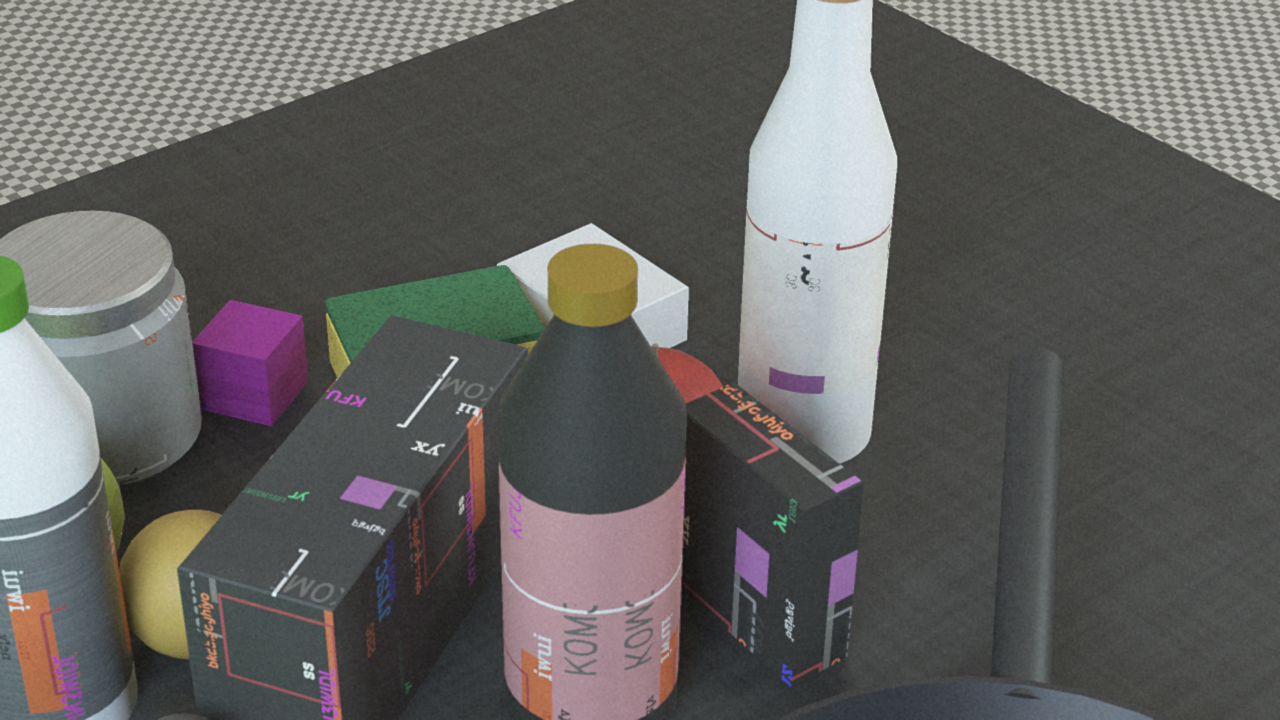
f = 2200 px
real distance the jar @ 115,331 to point 897,270: 15 inches
proximity winner the jar @ 115,331 vs point 627,536: Point 627,536
range the bottle @ 591,505 to the box @ 769,533: 4 inches
